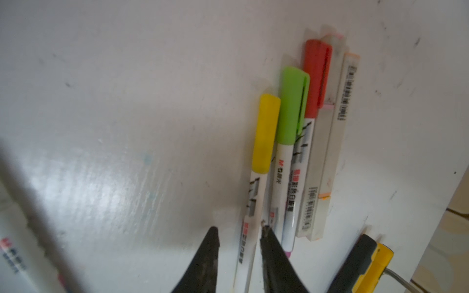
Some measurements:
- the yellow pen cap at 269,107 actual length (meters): 0.042
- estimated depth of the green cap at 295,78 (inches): 3.6
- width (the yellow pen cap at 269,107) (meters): 0.011
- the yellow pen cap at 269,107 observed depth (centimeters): 8.9
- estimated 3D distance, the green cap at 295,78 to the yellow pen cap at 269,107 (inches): 0.8
